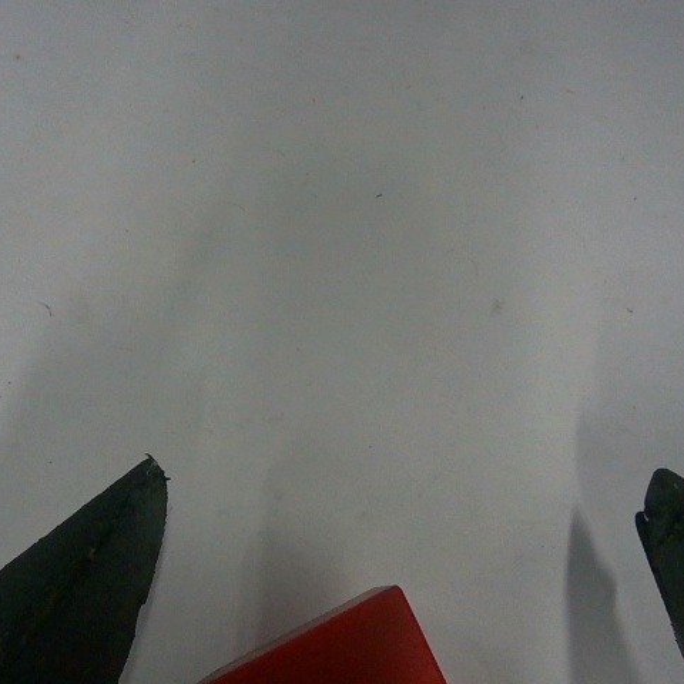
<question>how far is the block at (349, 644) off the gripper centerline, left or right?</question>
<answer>0.9 centimetres to the left.</answer>
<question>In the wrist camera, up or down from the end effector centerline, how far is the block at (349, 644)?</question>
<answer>0.6 centimetres down.</answer>
